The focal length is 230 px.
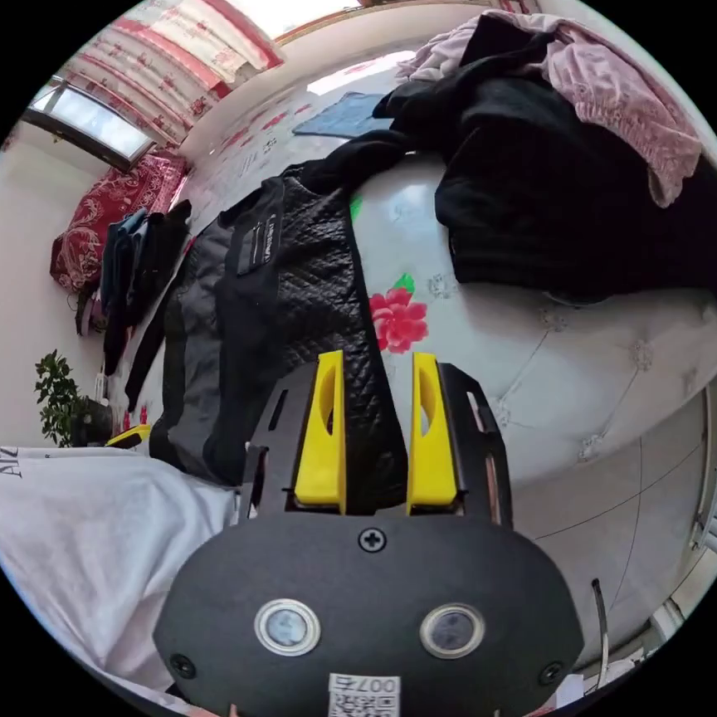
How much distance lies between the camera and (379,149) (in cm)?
28.9

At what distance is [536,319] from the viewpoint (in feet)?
0.64

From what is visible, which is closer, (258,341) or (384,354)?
(384,354)

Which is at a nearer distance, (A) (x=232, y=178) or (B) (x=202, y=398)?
(B) (x=202, y=398)

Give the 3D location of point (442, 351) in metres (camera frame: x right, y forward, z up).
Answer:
(0.086, 0.230, 0.007)

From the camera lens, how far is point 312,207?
0.34 meters

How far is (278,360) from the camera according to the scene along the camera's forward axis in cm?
30.2

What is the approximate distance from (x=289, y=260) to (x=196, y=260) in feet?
1.27

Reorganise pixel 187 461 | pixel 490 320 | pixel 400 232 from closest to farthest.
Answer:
1. pixel 490 320
2. pixel 400 232
3. pixel 187 461

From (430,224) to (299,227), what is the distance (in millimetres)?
203

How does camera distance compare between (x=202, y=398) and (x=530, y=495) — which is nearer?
(x=530, y=495)

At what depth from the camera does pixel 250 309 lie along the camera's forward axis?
0.35m

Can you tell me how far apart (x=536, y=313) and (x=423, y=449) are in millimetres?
217

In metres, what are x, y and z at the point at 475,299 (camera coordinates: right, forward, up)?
(0.124, 0.226, 0.062)

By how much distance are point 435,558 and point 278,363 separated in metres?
0.29

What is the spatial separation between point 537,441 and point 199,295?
625 mm

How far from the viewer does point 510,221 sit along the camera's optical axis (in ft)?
0.57

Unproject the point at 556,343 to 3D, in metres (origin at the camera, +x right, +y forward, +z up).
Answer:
(0.196, 0.182, 0.015)

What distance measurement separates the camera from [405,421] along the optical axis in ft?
0.75

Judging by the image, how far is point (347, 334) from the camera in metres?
0.27

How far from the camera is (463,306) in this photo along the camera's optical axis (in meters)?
0.23

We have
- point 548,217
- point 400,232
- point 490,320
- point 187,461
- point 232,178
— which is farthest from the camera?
point 232,178

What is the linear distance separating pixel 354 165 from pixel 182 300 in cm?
48.8
